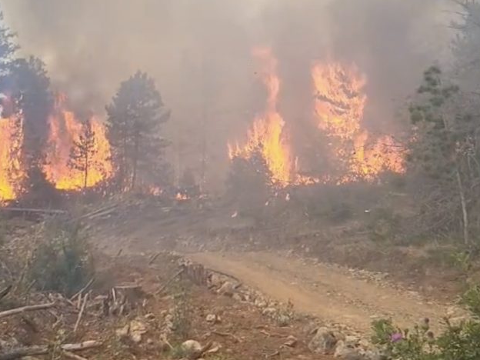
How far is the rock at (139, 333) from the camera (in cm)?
748.8
